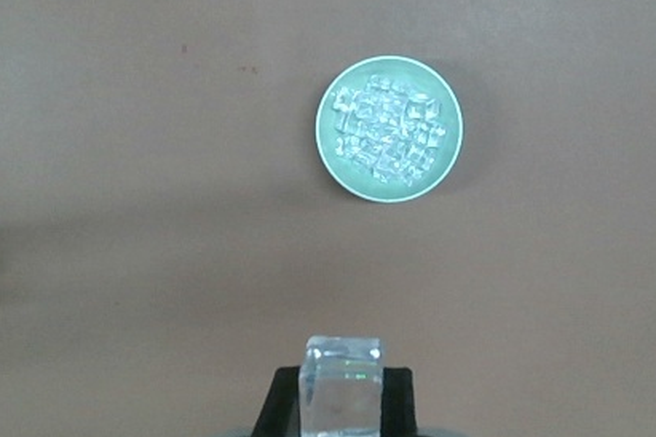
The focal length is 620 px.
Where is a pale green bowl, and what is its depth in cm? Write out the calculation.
Position in the image: (359, 182)
Edges: (316, 129), (462, 129)
Span in the image = 462 - 316 = 146 px
Actual span ≈ 13.5 cm
Distance = focal length × actual span / span in the image = 620 × 13.5 / 146 = 57.3 cm
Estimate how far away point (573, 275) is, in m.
0.639
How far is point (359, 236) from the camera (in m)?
0.633
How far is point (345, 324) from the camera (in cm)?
64.7
